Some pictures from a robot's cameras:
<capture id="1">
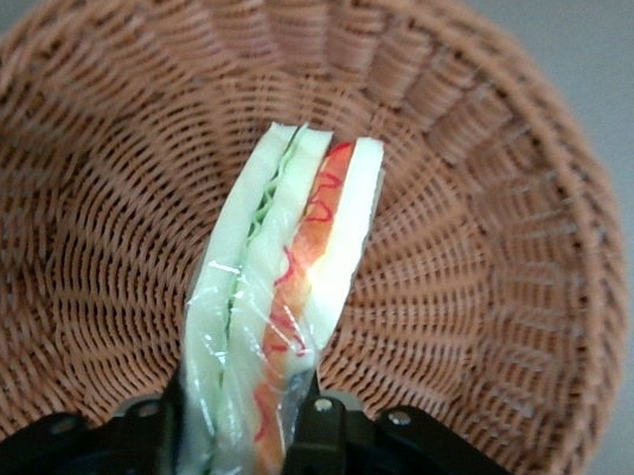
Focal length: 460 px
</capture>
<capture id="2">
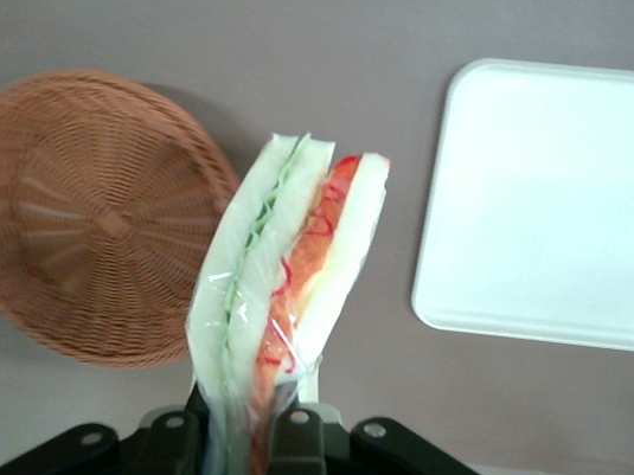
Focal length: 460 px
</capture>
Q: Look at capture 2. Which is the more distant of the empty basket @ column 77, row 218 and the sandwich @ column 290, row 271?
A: The empty basket
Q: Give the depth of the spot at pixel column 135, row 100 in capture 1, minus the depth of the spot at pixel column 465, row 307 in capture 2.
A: -28.1 cm
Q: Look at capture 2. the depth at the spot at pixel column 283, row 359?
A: 12.9 cm
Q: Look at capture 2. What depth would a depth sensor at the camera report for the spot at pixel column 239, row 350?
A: 12.8 cm
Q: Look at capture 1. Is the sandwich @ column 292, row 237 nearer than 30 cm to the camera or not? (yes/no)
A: Yes
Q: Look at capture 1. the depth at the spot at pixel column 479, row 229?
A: 21.5 cm
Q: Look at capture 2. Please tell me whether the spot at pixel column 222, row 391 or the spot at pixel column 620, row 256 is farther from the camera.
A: The spot at pixel column 620, row 256
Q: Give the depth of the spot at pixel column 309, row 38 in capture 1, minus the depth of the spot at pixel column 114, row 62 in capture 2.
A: -24.3 cm
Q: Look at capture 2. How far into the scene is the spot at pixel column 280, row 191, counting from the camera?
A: 15.6 cm
